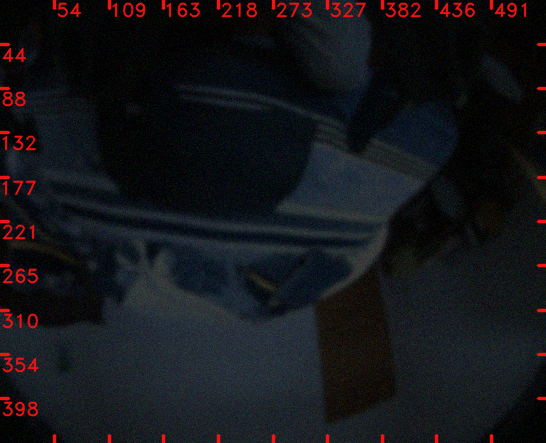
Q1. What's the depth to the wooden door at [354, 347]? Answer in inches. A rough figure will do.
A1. Looks like 76 in.

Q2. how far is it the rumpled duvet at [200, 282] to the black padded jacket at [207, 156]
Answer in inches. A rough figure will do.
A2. roughly 33 in

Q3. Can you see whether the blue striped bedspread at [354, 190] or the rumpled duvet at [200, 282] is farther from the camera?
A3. Farther: the rumpled duvet

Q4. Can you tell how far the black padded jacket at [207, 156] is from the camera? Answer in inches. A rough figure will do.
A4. Its depth is about 16 in.

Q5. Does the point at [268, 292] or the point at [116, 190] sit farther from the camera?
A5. Farther: the point at [268, 292]

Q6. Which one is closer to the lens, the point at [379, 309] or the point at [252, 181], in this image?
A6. The point at [252, 181] is nearer the lens.

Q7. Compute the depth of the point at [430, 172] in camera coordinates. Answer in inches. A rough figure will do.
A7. Around 24 in.

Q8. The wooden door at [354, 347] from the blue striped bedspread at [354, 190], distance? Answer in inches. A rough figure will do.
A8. That's roughly 86 in.

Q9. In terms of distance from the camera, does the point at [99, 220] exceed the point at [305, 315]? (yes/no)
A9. No

